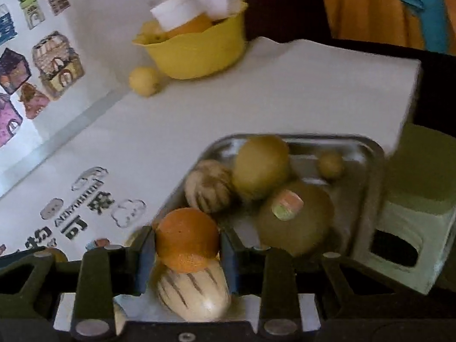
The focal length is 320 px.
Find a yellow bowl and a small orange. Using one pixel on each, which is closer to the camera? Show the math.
Yellow bowl: at (187, 56), depth: about 50.3 cm
Small orange: at (187, 238), depth: about 14.0 cm
Depths: 14.0 < 50.3
Answer: small orange
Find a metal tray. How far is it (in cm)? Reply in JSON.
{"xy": [356, 192], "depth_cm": 25.4}
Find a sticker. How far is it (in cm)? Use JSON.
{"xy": [287, 205], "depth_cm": 22.0}
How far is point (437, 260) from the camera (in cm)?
53.4
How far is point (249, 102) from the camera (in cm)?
44.9
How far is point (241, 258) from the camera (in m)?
0.105
